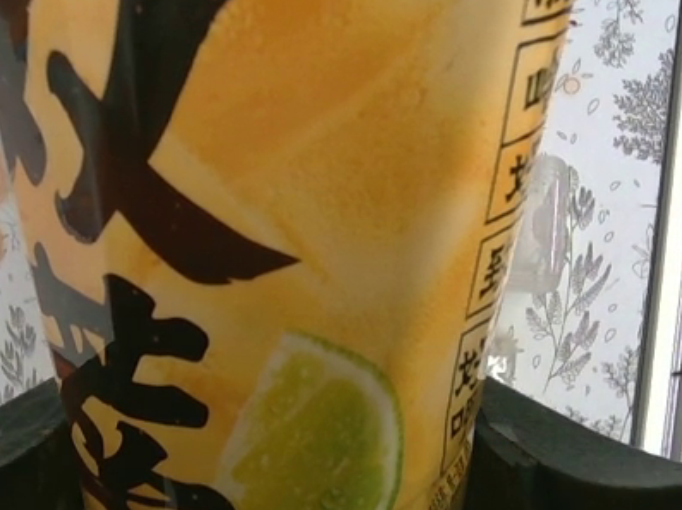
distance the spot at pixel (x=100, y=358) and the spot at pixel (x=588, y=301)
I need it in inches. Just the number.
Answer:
12.5
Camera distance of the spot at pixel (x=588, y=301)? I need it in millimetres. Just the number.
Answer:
345
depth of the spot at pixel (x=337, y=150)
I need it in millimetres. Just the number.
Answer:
52
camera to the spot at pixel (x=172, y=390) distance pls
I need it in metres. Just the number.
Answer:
0.061
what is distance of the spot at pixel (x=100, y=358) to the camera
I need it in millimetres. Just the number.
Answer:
62
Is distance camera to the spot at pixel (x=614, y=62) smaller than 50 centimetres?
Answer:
yes
